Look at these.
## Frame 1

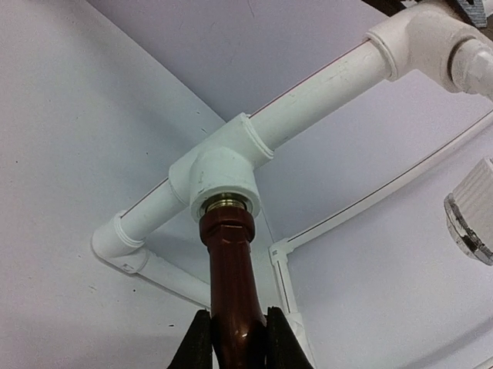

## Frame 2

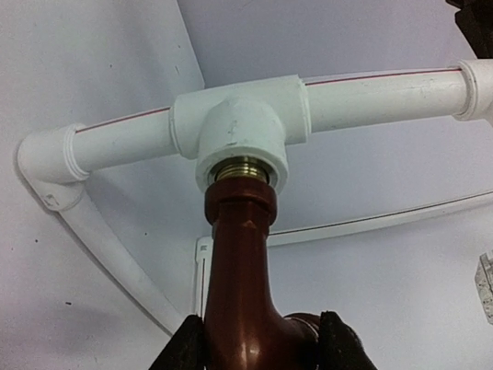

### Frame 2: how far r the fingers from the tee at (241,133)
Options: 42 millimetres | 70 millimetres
70 millimetres

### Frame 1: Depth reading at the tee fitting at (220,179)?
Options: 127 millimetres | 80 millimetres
127 millimetres

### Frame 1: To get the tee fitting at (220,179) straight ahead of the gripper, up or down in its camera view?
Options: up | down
up

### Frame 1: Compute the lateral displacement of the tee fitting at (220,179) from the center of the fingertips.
left: 12 millimetres

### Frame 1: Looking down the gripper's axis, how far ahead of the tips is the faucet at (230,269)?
14 millimetres

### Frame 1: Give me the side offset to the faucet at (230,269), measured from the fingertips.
left: 7 millimetres

